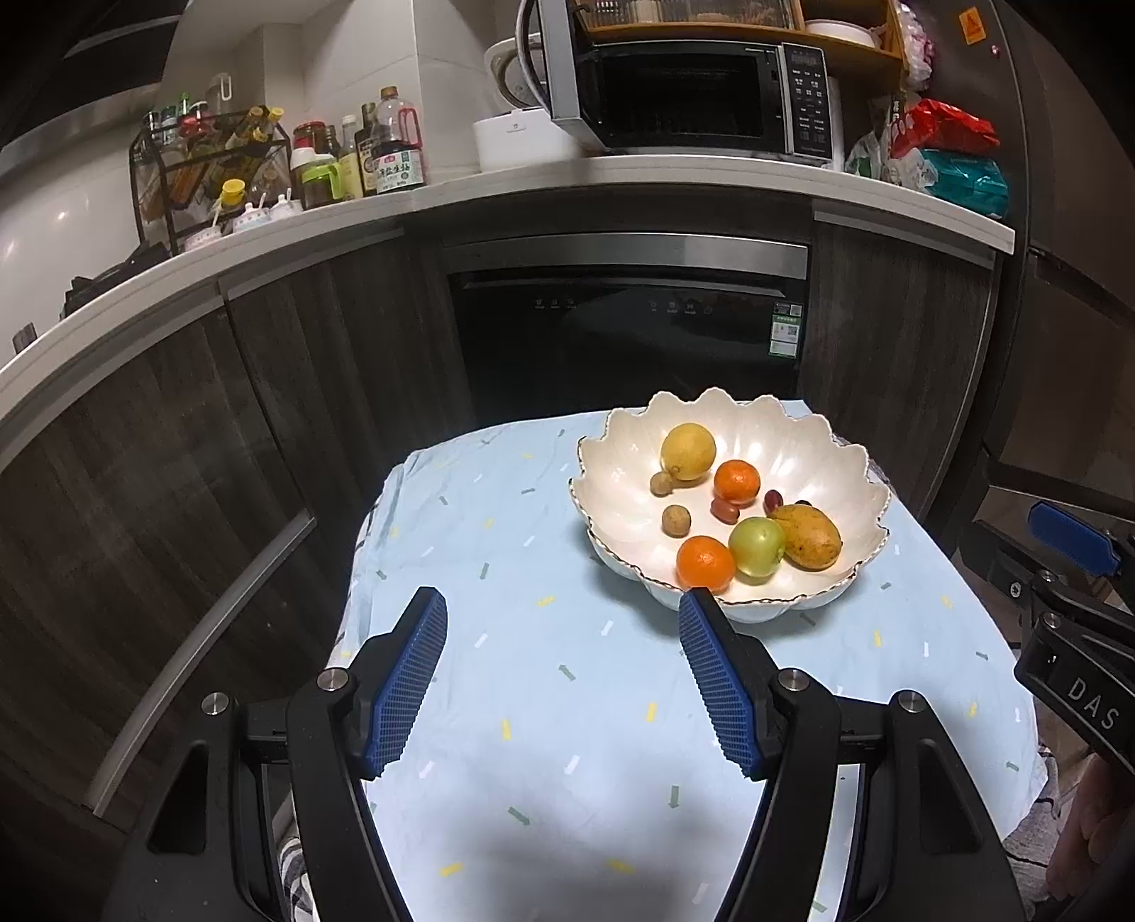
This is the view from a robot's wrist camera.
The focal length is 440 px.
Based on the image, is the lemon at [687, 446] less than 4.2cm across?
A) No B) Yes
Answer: A) No
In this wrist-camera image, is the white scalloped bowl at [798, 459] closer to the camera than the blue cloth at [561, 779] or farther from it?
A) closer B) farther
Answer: B) farther
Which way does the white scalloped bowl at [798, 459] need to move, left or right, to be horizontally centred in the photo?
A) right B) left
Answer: B) left
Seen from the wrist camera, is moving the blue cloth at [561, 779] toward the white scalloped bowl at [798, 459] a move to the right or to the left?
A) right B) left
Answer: A) right
